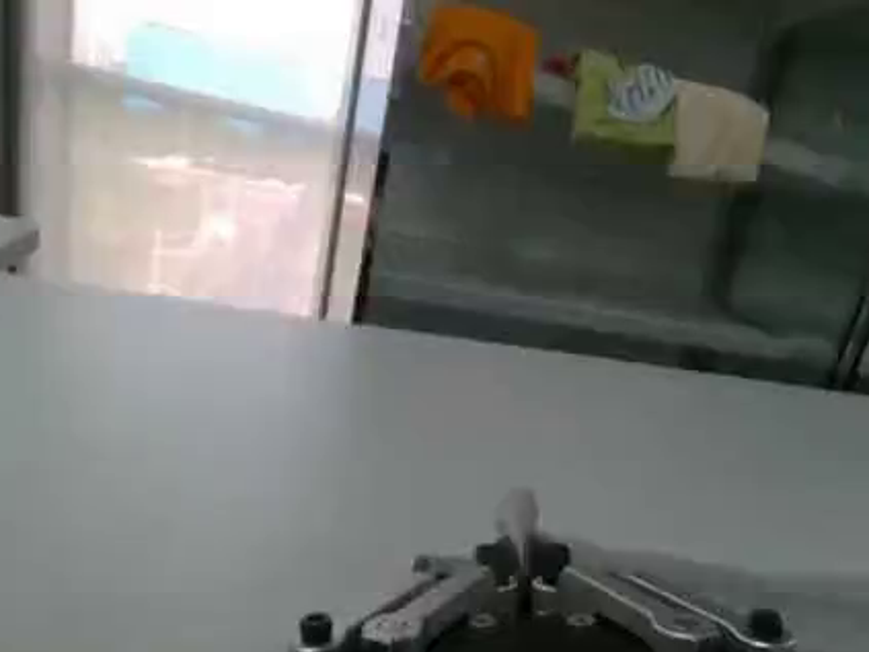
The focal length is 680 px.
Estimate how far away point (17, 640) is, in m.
0.198
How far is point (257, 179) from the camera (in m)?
1.573
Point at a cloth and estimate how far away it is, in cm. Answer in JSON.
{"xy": [479, 46], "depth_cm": 103.5}
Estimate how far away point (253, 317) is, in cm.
55.0
